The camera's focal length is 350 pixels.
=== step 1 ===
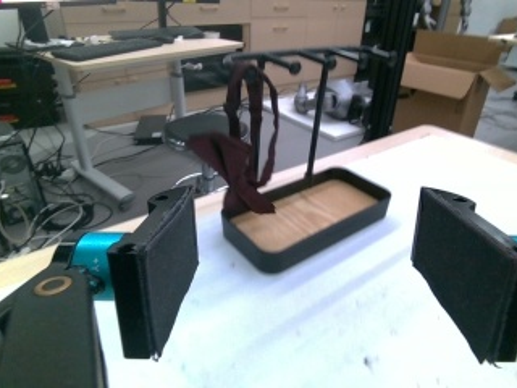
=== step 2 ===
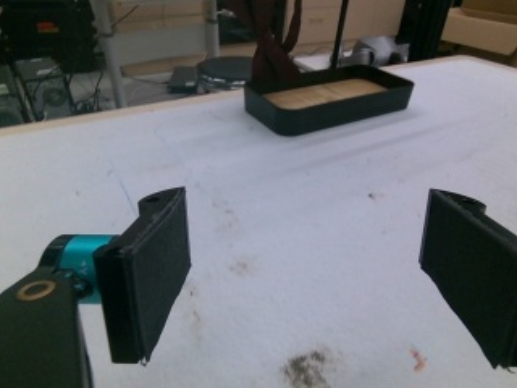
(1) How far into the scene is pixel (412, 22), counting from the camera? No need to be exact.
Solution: 11 feet
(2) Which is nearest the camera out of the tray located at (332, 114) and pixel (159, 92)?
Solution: the tray located at (332, 114)
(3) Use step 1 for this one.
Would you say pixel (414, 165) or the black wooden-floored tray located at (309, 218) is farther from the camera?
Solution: pixel (414, 165)
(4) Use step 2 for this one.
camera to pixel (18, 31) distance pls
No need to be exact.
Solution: 7 feet
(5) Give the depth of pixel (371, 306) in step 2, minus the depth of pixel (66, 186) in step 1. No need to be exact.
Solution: -5 feet
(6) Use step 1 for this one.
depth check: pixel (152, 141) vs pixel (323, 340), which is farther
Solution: pixel (152, 141)
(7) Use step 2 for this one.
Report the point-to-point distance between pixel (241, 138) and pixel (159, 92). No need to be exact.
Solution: 7 feet
